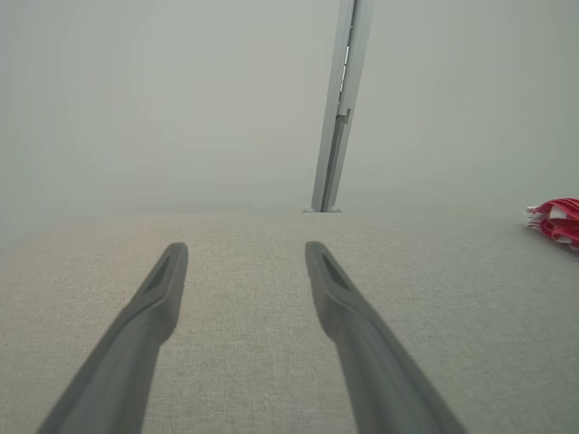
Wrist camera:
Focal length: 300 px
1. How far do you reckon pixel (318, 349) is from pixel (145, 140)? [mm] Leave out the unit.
632
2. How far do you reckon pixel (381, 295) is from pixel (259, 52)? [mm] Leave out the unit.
583
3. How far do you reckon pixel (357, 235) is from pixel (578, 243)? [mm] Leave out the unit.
307
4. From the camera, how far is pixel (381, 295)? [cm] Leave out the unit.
30.5
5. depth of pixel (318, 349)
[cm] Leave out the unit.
23.7
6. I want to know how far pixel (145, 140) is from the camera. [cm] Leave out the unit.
66.7
